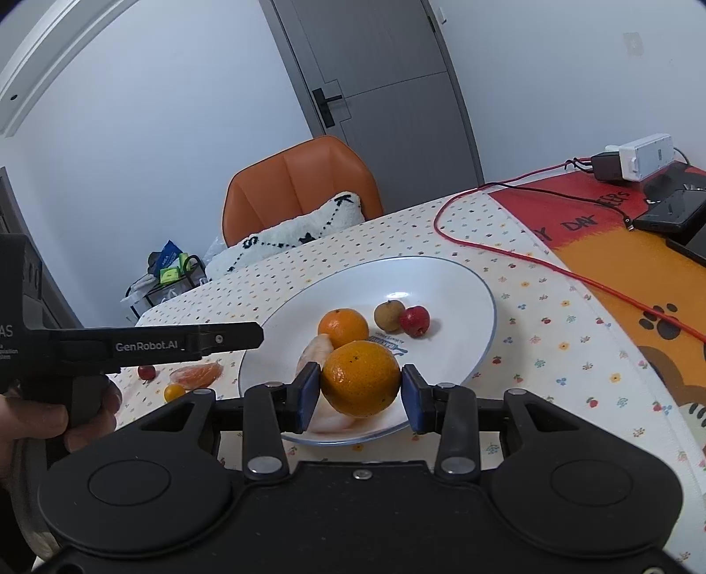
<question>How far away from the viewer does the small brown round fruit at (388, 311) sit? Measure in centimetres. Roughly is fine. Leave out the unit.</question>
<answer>28</answer>
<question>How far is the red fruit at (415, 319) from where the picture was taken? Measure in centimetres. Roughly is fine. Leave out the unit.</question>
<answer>26</answer>
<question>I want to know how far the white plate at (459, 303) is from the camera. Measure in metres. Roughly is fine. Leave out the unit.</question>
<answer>0.26</answer>
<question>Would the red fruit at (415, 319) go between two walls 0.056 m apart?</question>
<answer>Yes</answer>
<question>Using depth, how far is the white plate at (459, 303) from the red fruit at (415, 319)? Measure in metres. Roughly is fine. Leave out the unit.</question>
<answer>0.04</answer>
